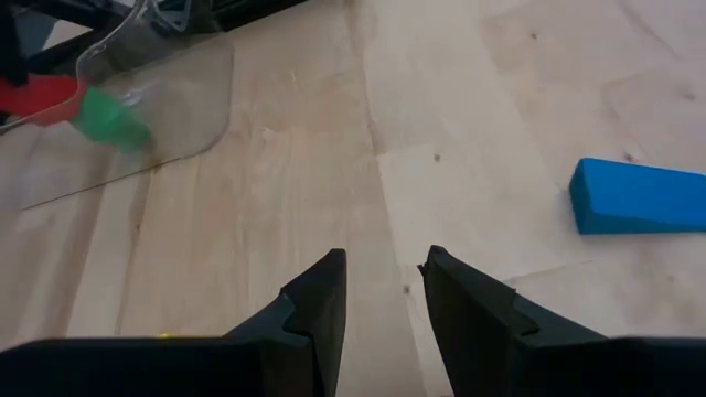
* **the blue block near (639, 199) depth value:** 161 millimetres
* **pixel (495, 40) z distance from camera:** 259 millimetres
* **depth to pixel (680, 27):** 220 millimetres
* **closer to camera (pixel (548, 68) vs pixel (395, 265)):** pixel (395, 265)
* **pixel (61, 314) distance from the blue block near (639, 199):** 360 millimetres
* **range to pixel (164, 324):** 224 millimetres
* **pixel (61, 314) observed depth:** 253 millimetres
